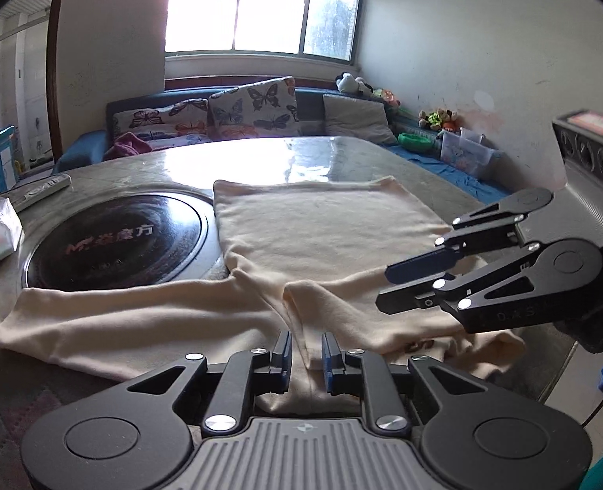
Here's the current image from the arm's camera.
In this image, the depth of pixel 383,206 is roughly 38.8 centimetres.
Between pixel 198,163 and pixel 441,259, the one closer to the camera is pixel 441,259.
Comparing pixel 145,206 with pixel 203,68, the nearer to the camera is pixel 145,206.
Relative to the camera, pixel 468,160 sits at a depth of 175.5 centimetres.
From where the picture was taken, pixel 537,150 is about 143.3 centimetres away.
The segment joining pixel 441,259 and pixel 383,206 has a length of 19.2 centimetres.
